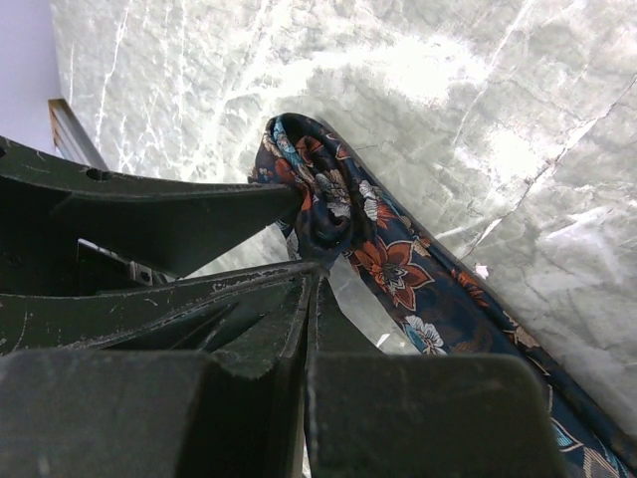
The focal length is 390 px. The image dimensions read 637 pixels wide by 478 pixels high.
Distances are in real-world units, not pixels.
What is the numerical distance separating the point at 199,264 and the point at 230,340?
5.5 centimetres

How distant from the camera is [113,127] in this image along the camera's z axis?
1.296 ft

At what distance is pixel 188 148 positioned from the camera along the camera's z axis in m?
0.289

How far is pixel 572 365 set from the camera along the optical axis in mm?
133

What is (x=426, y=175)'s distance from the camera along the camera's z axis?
15.3cm

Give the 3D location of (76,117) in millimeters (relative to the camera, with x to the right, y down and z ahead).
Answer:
(-328, -157, 508)

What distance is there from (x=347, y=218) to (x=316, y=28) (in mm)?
85

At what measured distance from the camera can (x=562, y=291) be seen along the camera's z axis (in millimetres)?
129

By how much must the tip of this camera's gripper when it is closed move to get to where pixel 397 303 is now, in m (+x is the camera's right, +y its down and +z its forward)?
(0.035, 0.009, 0.015)

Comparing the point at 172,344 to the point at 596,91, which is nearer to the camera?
the point at 596,91

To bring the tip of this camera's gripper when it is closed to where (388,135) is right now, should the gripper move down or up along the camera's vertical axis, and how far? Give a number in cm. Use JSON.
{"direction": "up", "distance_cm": 6.0}

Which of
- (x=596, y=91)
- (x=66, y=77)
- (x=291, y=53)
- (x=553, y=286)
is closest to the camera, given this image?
(x=596, y=91)

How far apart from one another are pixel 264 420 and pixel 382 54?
0.140 m

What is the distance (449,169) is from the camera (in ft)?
0.476

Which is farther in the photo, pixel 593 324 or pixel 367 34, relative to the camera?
pixel 367 34

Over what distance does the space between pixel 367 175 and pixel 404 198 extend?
0.019 meters

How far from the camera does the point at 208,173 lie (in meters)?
0.278

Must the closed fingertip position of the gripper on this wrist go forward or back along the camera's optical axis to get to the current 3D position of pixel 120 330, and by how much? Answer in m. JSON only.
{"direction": "back", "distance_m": 0.035}

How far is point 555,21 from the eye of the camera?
4.27 inches

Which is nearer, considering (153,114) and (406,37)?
(406,37)

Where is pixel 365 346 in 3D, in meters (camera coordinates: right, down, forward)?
(0.008, 0.023, 0.083)

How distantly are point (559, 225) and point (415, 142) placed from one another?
0.059m

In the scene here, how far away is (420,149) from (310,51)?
71mm

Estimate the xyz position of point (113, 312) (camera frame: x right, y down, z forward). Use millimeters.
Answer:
(-64, 23, 117)

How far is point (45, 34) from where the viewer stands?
1.542 feet

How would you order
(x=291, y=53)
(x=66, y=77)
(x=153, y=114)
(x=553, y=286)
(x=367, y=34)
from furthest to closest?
(x=66, y=77) > (x=153, y=114) > (x=291, y=53) > (x=367, y=34) > (x=553, y=286)

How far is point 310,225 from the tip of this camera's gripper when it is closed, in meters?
0.027
